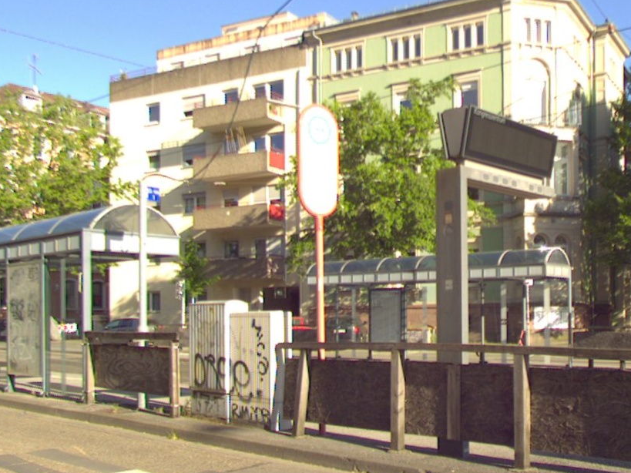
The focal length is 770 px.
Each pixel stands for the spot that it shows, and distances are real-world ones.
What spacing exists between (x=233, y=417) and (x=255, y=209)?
32544 mm

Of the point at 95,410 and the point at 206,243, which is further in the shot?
the point at 206,243

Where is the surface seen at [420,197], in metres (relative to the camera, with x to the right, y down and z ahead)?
(4.22, -1.50, 30.50)

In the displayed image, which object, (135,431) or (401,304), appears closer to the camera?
(135,431)

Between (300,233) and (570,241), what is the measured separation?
1226 cm

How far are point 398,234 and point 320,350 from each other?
2722cm

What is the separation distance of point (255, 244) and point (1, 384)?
27286 millimetres

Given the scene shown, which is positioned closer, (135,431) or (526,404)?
(526,404)

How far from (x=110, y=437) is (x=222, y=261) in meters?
35.2

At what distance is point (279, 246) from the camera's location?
42.3 metres

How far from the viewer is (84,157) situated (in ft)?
169

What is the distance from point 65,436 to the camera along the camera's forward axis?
9652mm

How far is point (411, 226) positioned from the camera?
100 ft

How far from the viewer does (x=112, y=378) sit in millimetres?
11257

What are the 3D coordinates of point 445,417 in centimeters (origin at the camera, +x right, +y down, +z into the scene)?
(119, 160, 683)

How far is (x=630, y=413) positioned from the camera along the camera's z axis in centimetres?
555

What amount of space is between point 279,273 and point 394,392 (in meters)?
34.5

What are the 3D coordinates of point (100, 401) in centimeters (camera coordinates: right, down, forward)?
(-335, 254, 1240)

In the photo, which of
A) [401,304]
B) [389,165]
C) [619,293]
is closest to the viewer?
[401,304]

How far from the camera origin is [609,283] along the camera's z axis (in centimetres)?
3857

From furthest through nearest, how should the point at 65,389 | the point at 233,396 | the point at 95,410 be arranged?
the point at 65,389 > the point at 95,410 > the point at 233,396

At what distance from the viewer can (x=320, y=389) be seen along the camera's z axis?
819cm

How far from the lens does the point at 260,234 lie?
43.0 m
